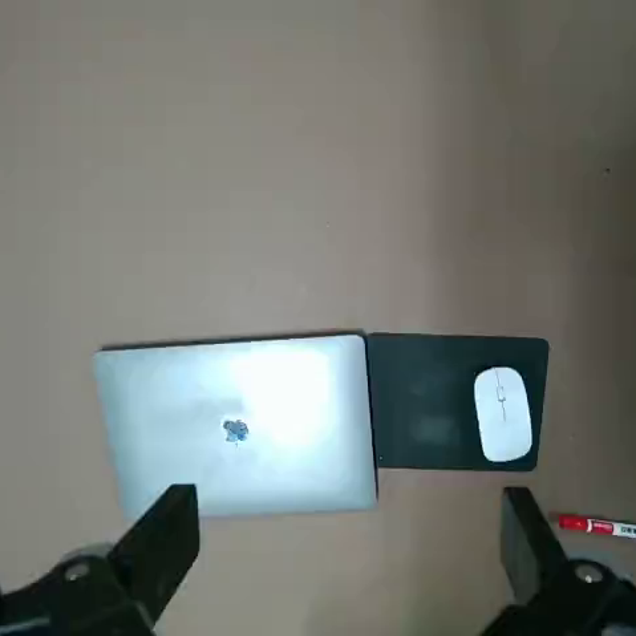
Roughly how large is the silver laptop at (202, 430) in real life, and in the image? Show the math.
Physical size ≈ 30.3 cm
Opposite edges: (110, 437), (369, 420)
Size in the image = sqrt((369 - 110)^2 + (437 - 420)^2) = 260 px
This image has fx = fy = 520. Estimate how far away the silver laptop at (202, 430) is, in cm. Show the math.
Depth = focal length * physical size / size in the image = 520 * 30.3 / 260 = 60.6 cm
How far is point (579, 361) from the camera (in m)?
0.587
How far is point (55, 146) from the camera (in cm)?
53.8
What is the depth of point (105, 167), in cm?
54.3
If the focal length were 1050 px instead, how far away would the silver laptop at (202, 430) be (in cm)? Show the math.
Depth = focal length * physical size / size in the image = 1050 * 30.3 / 260 = 122.4 cm
